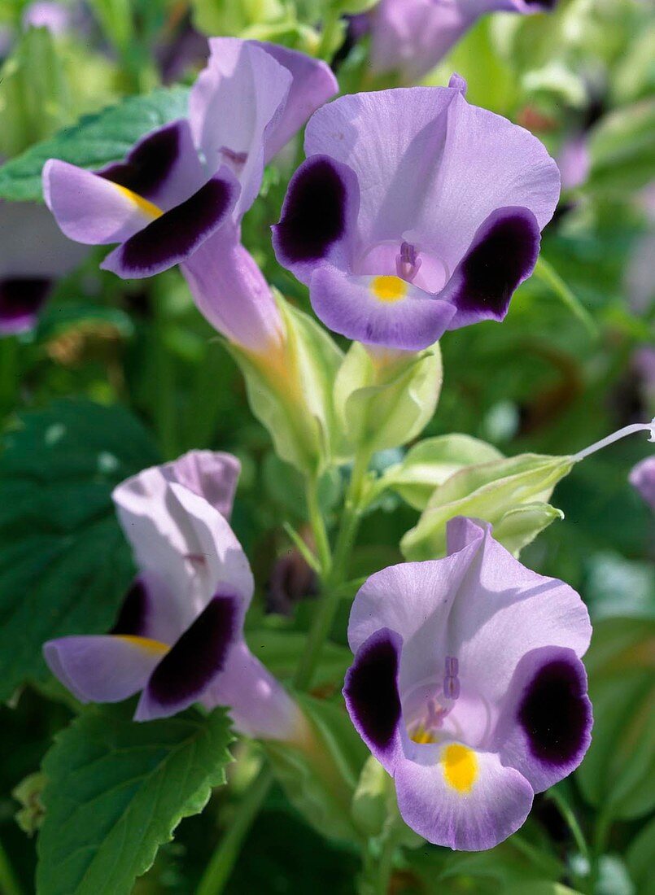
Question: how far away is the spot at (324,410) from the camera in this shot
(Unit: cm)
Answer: 18.8 cm

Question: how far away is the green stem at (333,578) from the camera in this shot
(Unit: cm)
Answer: 18.7 cm

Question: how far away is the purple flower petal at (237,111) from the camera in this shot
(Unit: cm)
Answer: 17.8 cm

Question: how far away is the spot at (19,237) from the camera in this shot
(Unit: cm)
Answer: 24.0 cm

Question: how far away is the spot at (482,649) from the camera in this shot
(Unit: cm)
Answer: 16.7 cm

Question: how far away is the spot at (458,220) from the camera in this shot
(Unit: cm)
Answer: 16.4 cm

